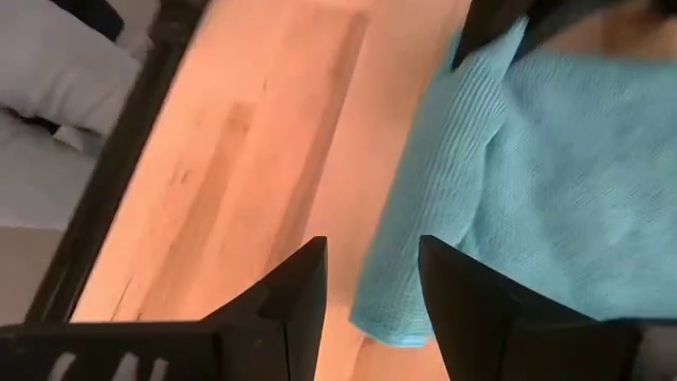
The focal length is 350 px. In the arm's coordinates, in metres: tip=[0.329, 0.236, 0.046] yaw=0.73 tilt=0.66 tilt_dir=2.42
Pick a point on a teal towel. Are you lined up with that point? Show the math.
Teal towel: pixel (536, 178)
Where the gripper would land if lowered vertically: (374, 260)
Error right in the picture ≈ 0.076 m
Error up in the picture ≈ 0.039 m
Picture right, in the arm's axes = (cos(yaw), sin(yaw)) = (cos(0.73), sin(0.73)) = (0.745, 0.667)
Picture up, in the arm's axes = (-sin(yaw), cos(yaw)) = (-0.667, 0.745)
Move = error right * picture right + error up * picture up = 0.076 * (0.745, 0.667) + 0.039 * (-0.667, 0.745) = (0.031, 0.080) m
Goal = tip + move = (0.329, 0.236) + (0.031, 0.080) = (0.360, 0.316) m
Length of the move = sqrt(0.031^2 + 0.080^2) = 0.086 m
Lined up (within 0.02 m)? 0.086 >= 0.02, so no
